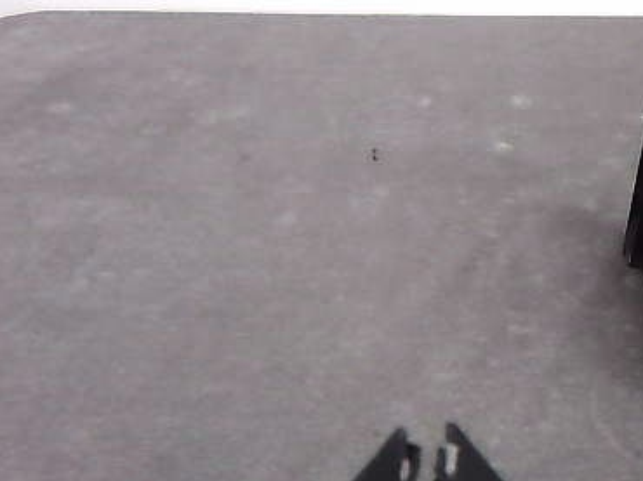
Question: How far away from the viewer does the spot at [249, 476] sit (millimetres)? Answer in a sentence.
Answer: From the look of it, the spot at [249, 476] is 267 millimetres from the camera.

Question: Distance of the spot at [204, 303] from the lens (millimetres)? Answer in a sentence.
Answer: The spot at [204, 303] is at a depth of 352 millimetres.

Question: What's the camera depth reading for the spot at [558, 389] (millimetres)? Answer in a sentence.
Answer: Looking through the camera, the spot at [558, 389] is about 288 millimetres away.

